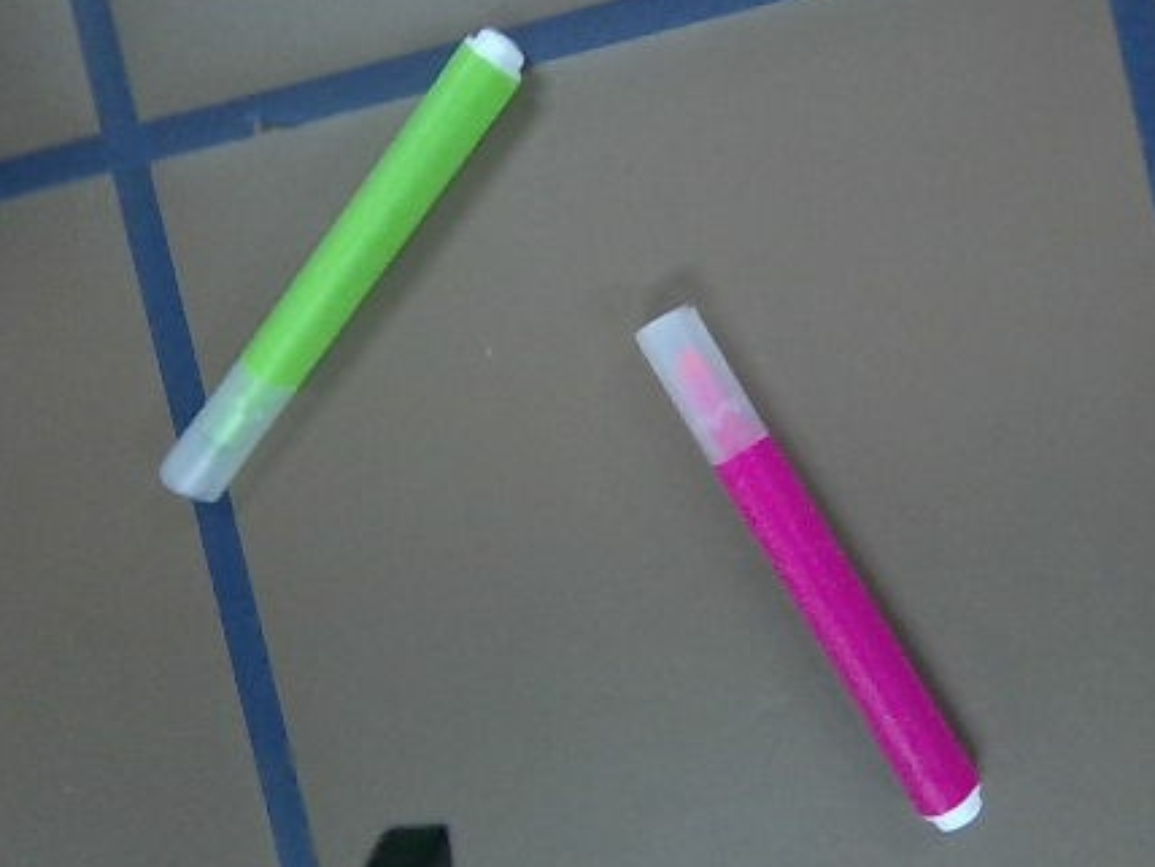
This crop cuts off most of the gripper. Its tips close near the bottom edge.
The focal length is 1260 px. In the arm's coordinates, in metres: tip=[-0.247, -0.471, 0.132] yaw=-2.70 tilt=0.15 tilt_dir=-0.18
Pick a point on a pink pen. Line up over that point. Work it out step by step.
Pink pen: at (929, 760)
Spot straight below the gripper: (854, 640)
Offset right in the image ≈ 0.016 m
Offset up in the image ≈ -0.026 m
Image right, in the arm's axes = (cos(yaw), sin(yaw)) = (cos(-2.70), sin(-2.70)) = (-0.904, -0.427)
Image up, in the arm's axes = (-sin(yaw), cos(yaw)) = (0.427, -0.904)
Move = offset right × image right + offset up × image up = 0.016 × (-0.904, -0.427) + (-0.026) × (0.427, -0.904) = (-0.026, 0.017) m
New position = tip + move = (-0.247, -0.471) + (-0.026, 0.017) = (-0.273, -0.454) m
Length of the move = √((-0.026)² + 0.017²) = 0.031 m
Lined up before moving (within 0.02 m)? 0.031 ≥ 0.02, so no
